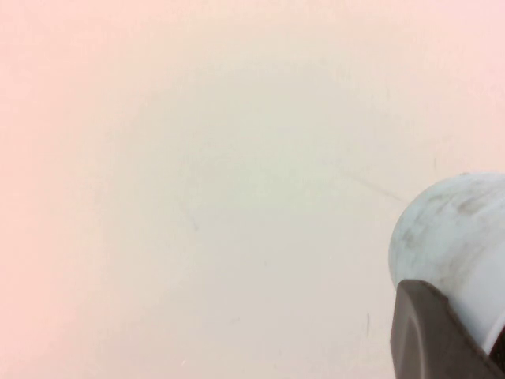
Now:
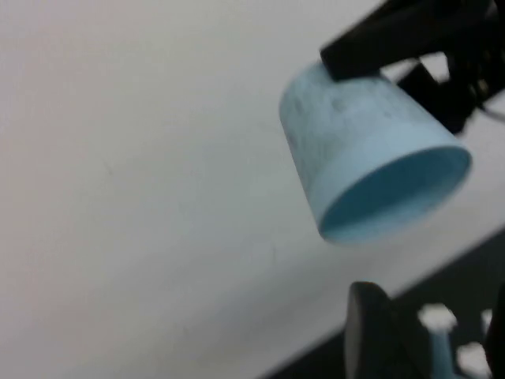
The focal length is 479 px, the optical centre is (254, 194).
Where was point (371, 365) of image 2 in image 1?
on the gripper
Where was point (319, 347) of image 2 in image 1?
out of view
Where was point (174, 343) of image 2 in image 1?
out of view
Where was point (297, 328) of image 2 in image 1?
out of view
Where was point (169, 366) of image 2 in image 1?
out of view
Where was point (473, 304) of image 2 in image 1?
out of view
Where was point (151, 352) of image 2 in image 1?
out of view
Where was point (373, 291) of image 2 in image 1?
on the gripper
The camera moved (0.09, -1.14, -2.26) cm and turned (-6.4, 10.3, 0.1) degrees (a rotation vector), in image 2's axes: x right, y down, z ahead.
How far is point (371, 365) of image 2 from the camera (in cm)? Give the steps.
Same point in image 1: it moves with the camera, so can't triangulate
Depth ~ 7.8 cm
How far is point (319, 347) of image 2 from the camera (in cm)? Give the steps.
Same point in image 1: out of view, so can't triangulate
Depth ~ 75.2 cm
